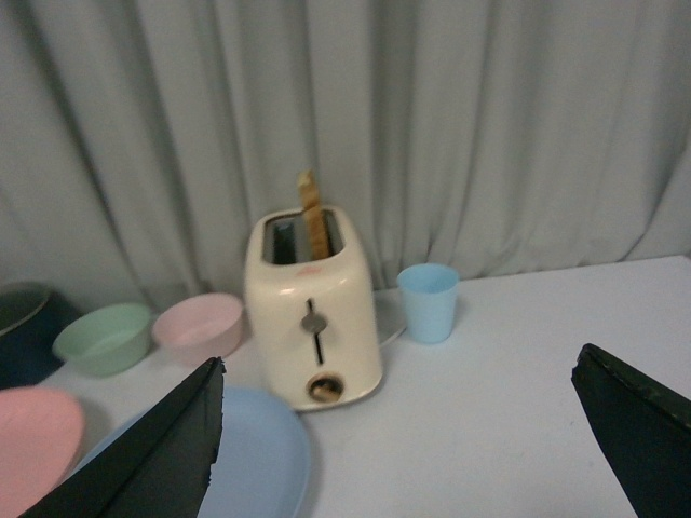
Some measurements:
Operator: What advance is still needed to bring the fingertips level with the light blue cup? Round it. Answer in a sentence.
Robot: Looking down the gripper's axis, the fingertips are behind the light blue cup by 35 cm.
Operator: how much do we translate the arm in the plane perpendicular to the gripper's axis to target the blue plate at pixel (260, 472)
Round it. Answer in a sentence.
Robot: To point right at the blue plate, I need to shift 9 cm left and 30 cm down.
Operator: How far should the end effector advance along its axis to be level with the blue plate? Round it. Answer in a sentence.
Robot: The forward offset of the blue plate from the gripper's fingertips along the gripper's axis is 18 cm.
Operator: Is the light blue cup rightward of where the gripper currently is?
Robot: yes
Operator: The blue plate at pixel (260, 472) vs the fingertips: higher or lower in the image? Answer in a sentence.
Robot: The blue plate at pixel (260, 472) is lower in the image.
